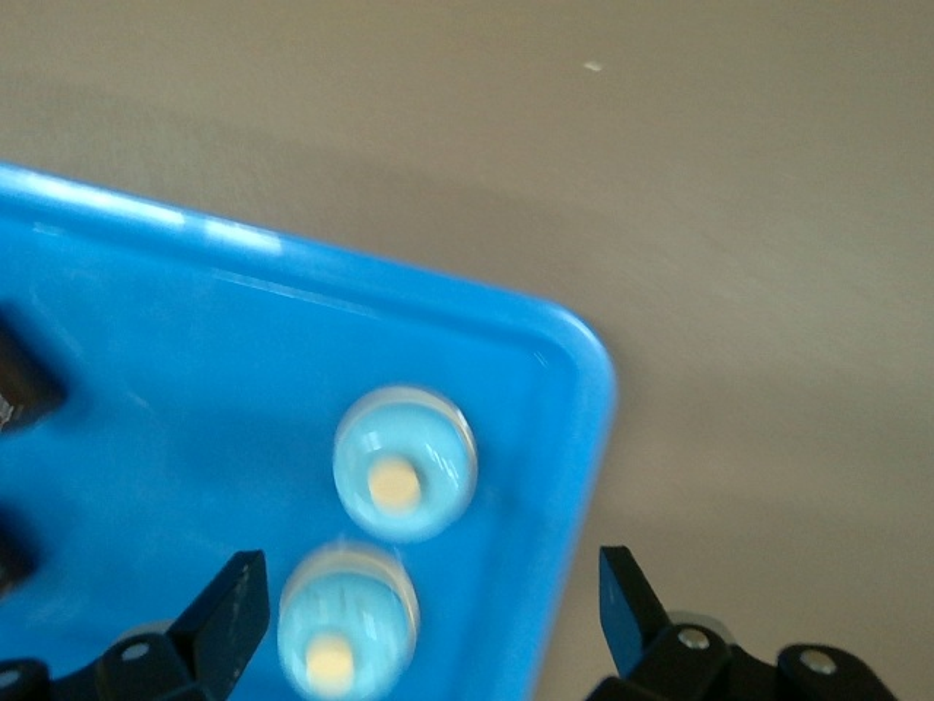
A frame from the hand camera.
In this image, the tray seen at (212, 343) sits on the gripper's left.
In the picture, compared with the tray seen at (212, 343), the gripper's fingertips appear lower.
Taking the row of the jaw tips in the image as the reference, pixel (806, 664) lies below it.
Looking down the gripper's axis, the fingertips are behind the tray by 107 mm.
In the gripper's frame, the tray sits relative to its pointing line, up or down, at 52 mm up.
